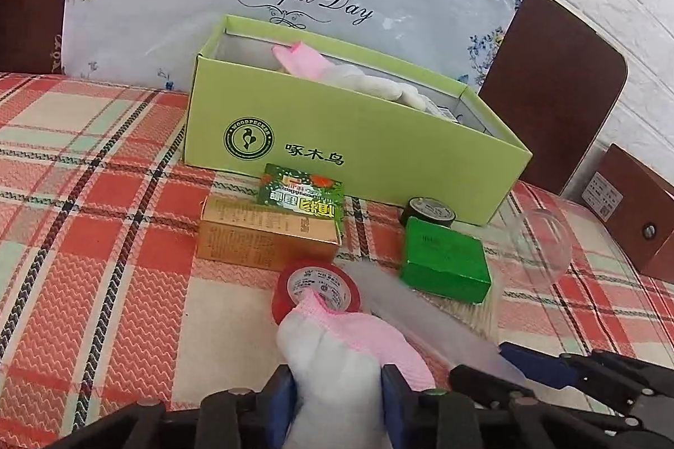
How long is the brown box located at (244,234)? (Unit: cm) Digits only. 8.0
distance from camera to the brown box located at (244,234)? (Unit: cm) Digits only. 22.9
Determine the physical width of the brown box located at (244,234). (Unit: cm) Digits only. 3.5
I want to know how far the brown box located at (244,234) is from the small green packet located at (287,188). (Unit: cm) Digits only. 6.6
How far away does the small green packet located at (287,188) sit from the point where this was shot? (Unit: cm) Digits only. 28.1
